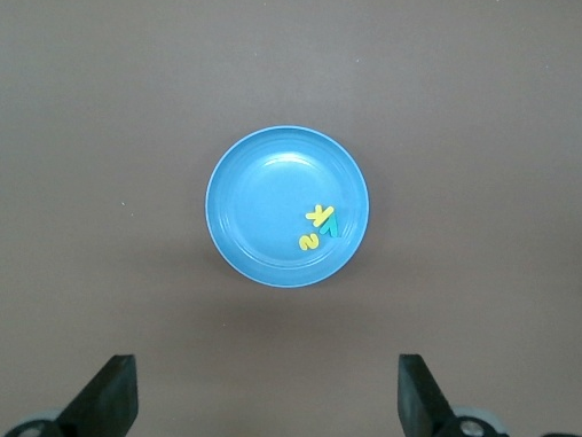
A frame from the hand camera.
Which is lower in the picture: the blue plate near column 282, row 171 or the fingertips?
The fingertips.

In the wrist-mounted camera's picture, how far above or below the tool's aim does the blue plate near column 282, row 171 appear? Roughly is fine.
Up 6 centimetres.

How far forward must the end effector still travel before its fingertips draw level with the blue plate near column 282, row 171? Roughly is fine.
39 centimetres.

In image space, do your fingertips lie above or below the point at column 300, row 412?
Above.

